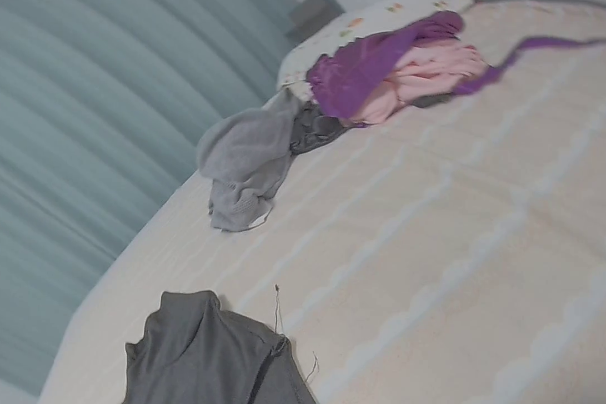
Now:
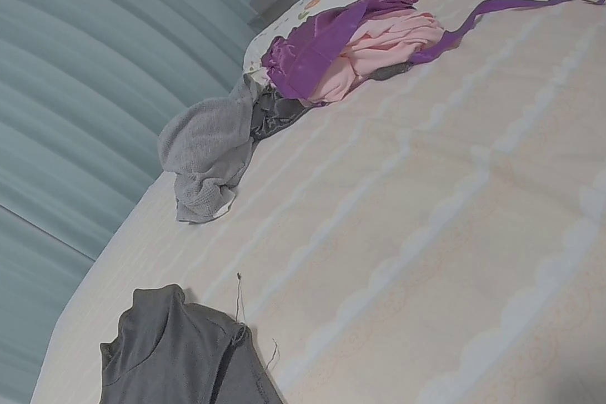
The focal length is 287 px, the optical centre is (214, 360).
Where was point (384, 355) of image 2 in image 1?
[423, 376]
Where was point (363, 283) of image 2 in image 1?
[404, 306]
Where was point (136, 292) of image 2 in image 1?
[165, 294]
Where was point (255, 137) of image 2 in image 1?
[293, 151]
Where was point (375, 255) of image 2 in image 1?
[416, 281]
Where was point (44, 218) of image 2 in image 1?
[67, 213]
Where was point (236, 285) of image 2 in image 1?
[274, 297]
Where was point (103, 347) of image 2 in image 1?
[128, 347]
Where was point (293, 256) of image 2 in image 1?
[334, 274]
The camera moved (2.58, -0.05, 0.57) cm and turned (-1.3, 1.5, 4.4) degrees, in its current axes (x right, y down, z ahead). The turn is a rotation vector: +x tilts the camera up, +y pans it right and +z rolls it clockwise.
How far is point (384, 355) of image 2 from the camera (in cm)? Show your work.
Match in image 1: (423, 376)
Lens distortion: too large to triangulate
Depth by eye: about 14.2 cm
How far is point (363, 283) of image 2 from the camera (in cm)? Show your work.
Match in image 1: (404, 306)
Lens distortion: too large to triangulate
Depth by eye: about 16.9 cm
